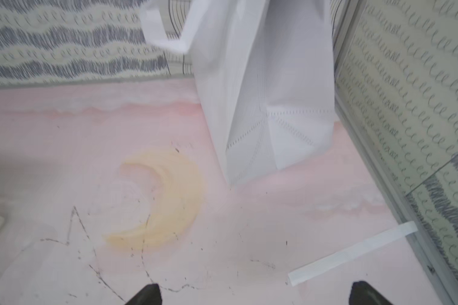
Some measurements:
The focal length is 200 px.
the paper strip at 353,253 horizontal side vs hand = Right.
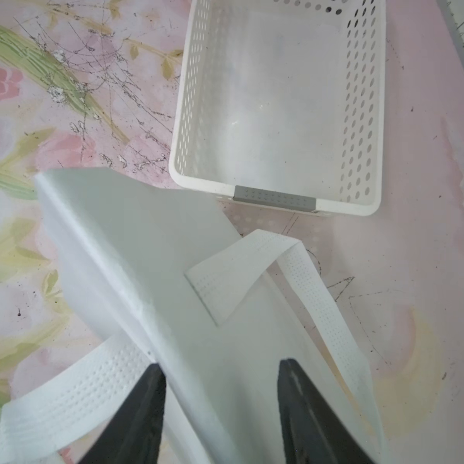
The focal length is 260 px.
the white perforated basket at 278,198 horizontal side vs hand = Right.
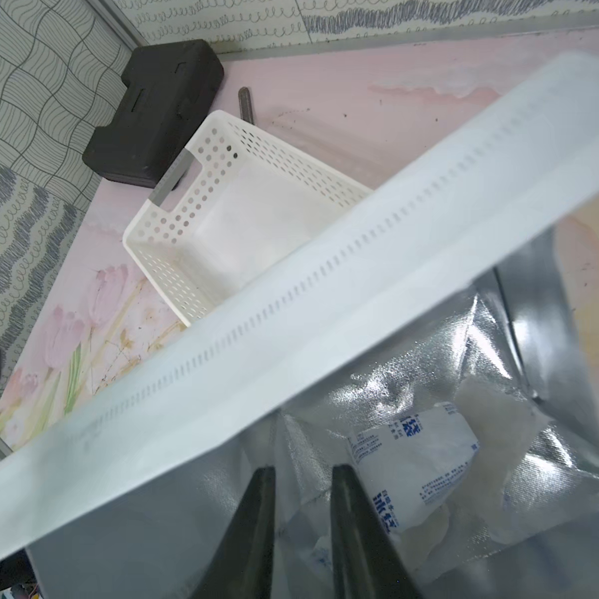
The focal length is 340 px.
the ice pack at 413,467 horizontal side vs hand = Right.
